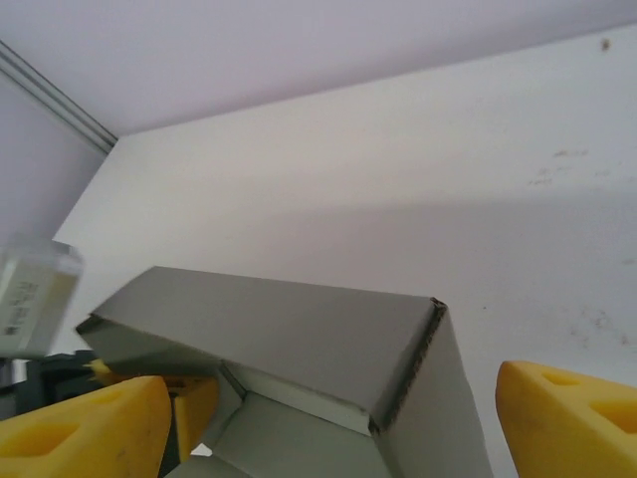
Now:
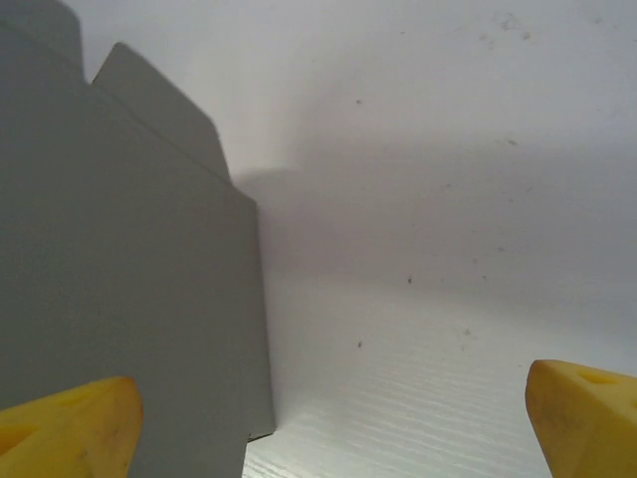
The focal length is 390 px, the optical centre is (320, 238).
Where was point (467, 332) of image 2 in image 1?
out of view
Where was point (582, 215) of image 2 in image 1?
out of view
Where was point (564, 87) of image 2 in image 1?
out of view
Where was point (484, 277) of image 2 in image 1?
out of view
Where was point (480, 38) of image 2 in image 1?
[570, 332]
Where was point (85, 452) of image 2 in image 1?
on the gripper
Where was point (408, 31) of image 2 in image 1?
[490, 308]
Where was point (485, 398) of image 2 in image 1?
out of view
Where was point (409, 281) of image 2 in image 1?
out of view
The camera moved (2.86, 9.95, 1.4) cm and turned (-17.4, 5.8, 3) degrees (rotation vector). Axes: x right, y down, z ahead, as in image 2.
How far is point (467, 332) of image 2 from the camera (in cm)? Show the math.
Match in image 1: out of view, so can't triangulate
Depth ≈ 20.1 cm
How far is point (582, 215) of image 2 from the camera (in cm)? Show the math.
Match in image 1: out of view, so can't triangulate
Depth ≈ 19.4 cm
